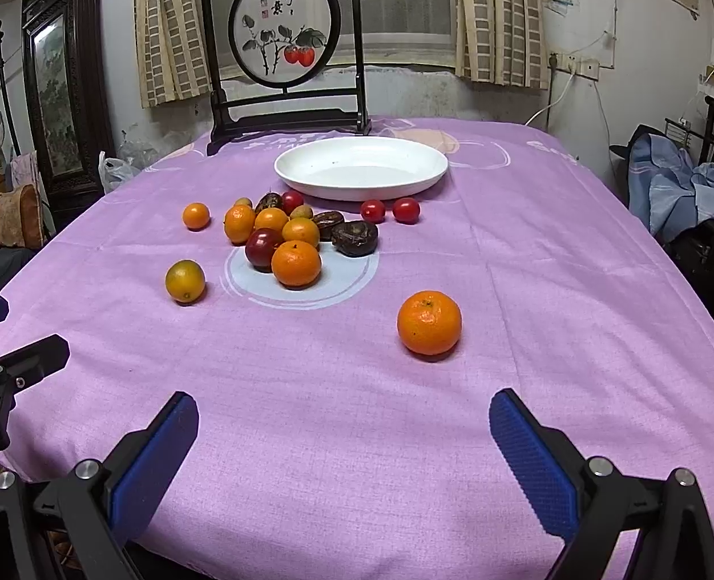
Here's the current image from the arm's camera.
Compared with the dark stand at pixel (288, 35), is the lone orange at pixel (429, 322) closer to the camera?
Yes.
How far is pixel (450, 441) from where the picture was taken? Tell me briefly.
Estimated at 0.181 m.
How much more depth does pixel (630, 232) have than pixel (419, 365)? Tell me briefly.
Roughly 0.126 m farther from the camera.
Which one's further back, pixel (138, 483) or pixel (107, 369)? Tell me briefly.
That's pixel (107, 369).
